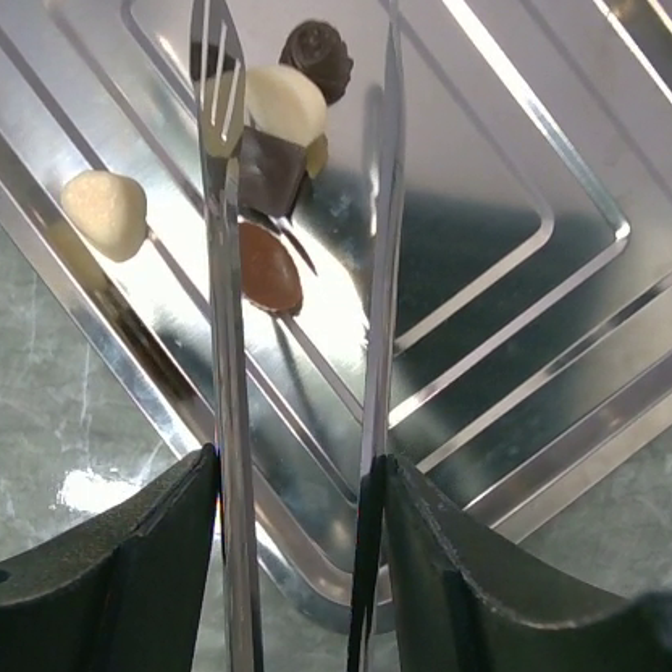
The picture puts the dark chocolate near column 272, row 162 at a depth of 23 cm.
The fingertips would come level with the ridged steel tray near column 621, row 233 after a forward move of 13 cm.
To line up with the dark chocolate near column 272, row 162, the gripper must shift left.
